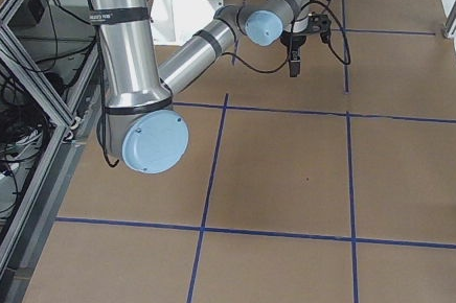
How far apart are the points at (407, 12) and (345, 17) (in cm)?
24.9
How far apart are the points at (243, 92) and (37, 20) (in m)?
2.006
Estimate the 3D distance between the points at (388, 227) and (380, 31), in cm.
76.5
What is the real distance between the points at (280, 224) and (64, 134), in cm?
158.7
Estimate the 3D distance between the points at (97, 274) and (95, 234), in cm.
10.4
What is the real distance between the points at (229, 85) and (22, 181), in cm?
129.8
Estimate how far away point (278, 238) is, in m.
1.007
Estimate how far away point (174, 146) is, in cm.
69.0
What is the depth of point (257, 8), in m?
0.878
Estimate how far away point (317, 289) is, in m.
0.937
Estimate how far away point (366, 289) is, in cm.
93.6
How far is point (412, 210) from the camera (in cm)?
105.5
